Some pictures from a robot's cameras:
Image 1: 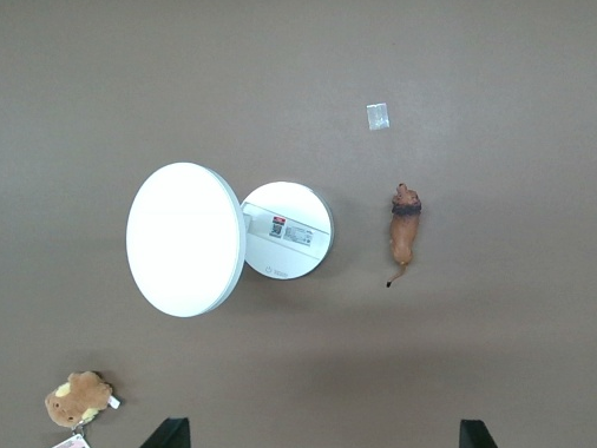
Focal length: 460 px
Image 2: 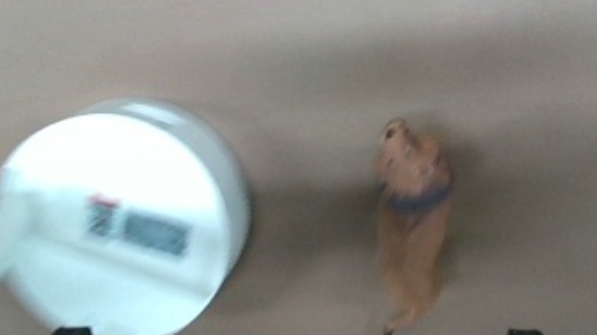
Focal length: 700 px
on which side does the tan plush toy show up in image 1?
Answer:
Left.
